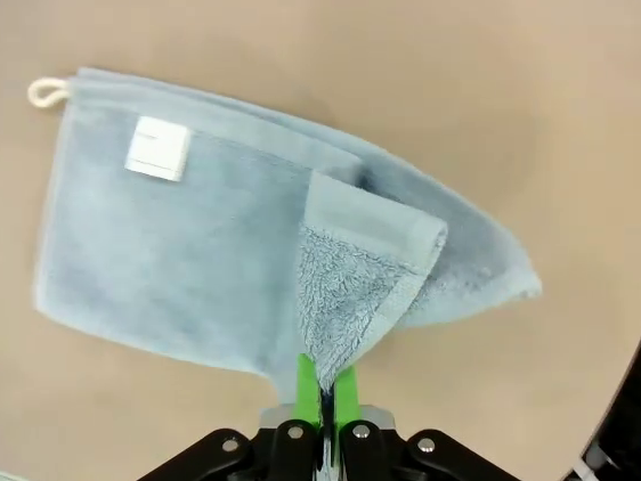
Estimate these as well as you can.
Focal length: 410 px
Is the spot at (219, 21) at less than 10 centimetres from the camera? Yes or no?
no
Is the spot at (362, 388) at less than 20 centimetres from the camera? Yes or no?
no
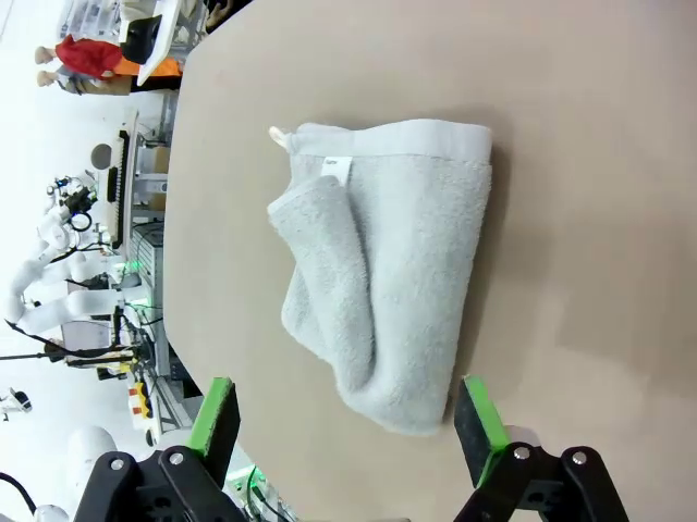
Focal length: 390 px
Is the spot at (670, 247) at less than 9.8 centimetres from the camera? Yes or no?
no
Is the spot at (90, 121) at less than 700 centimetres from the camera? Yes or no?
yes
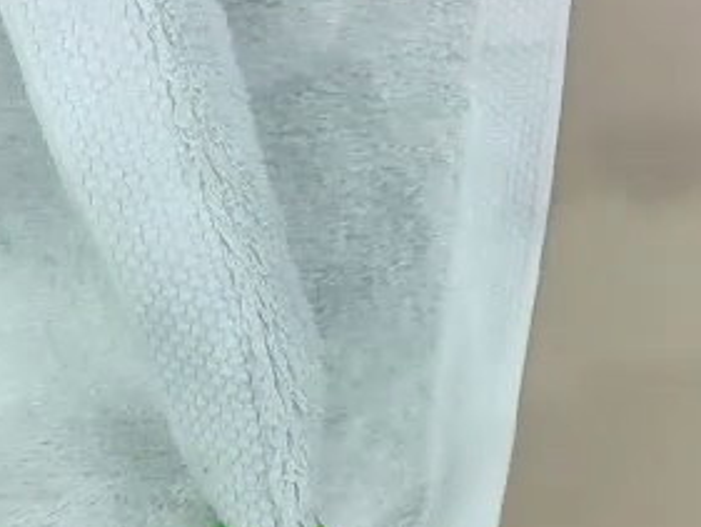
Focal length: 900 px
Is the spot at (427, 38) at less than 8.9 centimetres from the camera? Yes or no?
no
Is the spot at (188, 293) at less than 10 centimetres from the camera? Yes or no?
no
